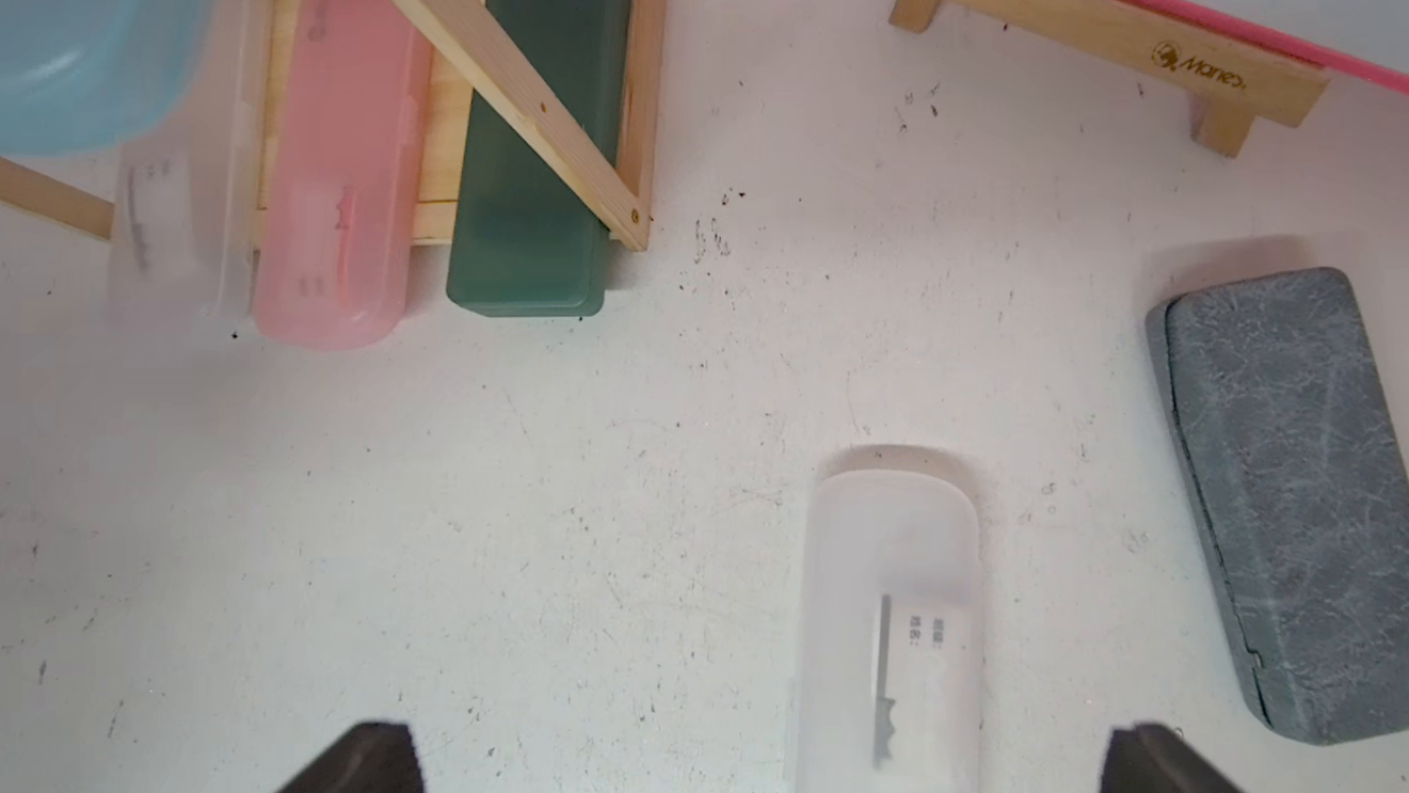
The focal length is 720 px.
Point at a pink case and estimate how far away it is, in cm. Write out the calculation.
Pixel: (340, 206)
Edge pixels: (279, 143), (419, 164)
Size in the image = √((419 − 279)² + (164 − 143)²) = 142 px
True size ≈ 7.9 cm
Distance from the camera = focal length × true size / size in the image = 720 × 7.9 / 142 = 40.1 cm
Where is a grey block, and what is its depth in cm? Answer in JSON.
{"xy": [1265, 362], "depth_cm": 28.0}
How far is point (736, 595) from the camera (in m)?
0.330
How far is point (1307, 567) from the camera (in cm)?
26.5
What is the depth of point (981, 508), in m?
0.320
